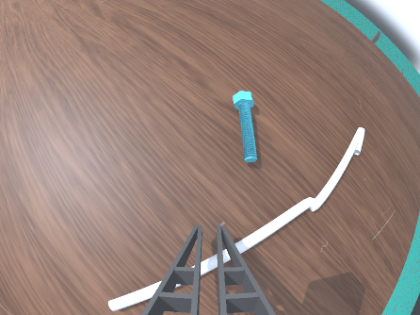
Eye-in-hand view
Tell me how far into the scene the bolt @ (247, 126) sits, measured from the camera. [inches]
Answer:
Roughly 4.9 in from the viewpoint.
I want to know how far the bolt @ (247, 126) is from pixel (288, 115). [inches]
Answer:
Around 1.7 in, point to point.
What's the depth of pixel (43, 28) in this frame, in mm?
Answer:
Approximately 154 mm.
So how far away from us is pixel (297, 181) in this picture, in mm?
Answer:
125 mm, roughly.
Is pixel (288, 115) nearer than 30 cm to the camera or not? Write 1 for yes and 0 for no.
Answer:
1
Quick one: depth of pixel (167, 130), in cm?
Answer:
Approximately 12.5 cm.
